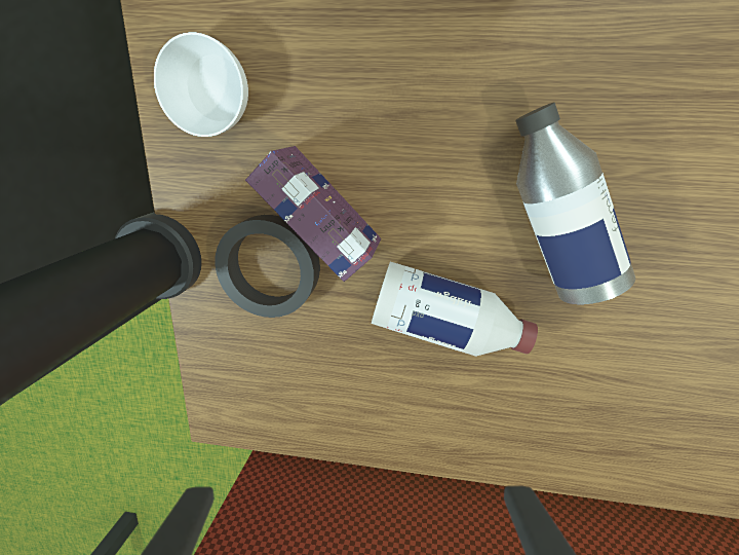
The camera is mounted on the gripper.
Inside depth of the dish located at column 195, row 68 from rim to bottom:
3.1 cm
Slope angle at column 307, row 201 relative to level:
0°
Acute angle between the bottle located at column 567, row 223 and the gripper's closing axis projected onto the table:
63°
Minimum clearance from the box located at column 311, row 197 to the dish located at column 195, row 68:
4.5 cm
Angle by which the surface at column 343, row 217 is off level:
90°
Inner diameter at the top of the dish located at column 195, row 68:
7.7 cm
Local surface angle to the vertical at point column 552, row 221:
54°
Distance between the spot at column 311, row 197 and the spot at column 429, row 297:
13.2 cm
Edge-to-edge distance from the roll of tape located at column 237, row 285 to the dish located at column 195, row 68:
8.0 cm
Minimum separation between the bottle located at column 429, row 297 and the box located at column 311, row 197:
1.9 cm
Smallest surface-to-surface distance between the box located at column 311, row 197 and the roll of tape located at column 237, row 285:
1.9 cm
